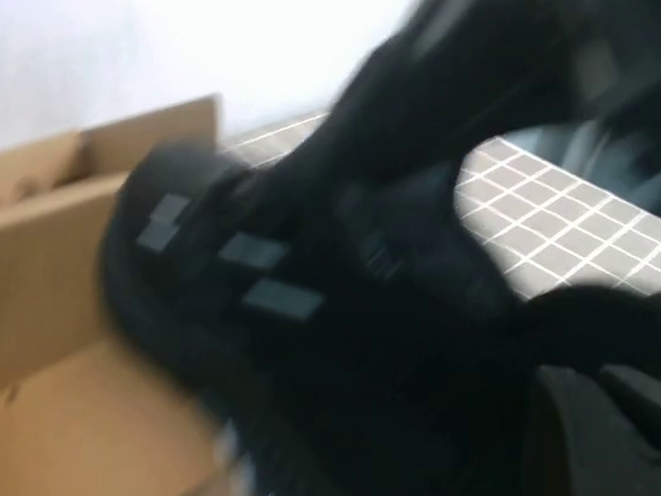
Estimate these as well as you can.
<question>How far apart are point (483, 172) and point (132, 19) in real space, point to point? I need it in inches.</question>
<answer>15.9 inches</answer>
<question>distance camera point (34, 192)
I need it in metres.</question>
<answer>0.620 metres</answer>
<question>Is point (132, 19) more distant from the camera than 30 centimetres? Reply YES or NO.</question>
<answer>YES</answer>
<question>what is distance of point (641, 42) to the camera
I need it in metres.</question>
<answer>0.164 metres</answer>
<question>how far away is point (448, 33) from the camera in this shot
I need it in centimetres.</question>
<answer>17.9 centimetres</answer>
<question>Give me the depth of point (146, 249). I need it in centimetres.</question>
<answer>26.3 centimetres</answer>
